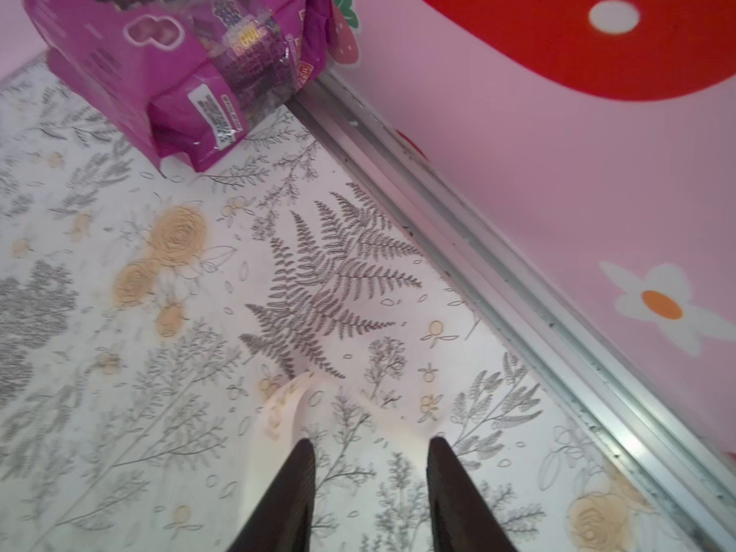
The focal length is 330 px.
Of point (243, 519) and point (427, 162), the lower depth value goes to point (243, 519).
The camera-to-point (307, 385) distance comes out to 20.0 centimetres.
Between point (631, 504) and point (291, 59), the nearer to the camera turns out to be point (631, 504).
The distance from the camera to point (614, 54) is 11.0 centimetres.
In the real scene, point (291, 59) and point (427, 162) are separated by 12.0 centimetres, point to point.
